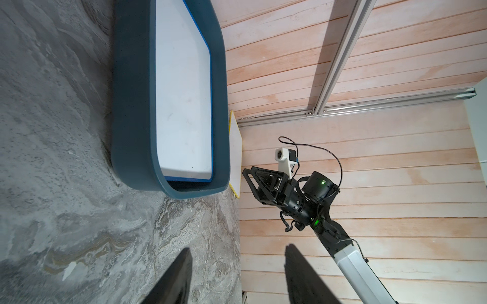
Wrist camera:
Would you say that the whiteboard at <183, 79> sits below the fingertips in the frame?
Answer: no
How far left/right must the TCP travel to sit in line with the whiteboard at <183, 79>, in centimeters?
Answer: 9.9 centimeters to the left
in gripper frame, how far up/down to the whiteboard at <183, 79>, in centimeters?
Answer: 6.4 centimeters up
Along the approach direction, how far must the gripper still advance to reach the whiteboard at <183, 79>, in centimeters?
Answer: about 26.6 centimeters
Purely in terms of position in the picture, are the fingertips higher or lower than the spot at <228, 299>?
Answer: higher
